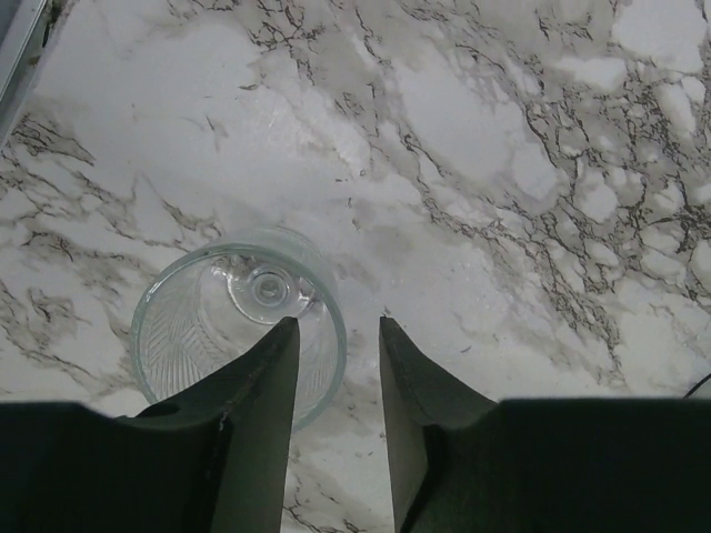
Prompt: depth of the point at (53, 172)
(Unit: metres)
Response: about 0.226m

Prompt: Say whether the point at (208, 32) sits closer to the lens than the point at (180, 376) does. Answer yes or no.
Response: yes

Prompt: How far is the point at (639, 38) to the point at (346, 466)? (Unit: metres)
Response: about 0.303m

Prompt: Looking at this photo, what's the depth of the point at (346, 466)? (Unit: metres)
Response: about 0.275m

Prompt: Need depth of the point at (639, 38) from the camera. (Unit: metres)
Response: about 0.238m

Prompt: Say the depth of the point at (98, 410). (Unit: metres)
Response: about 0.254m

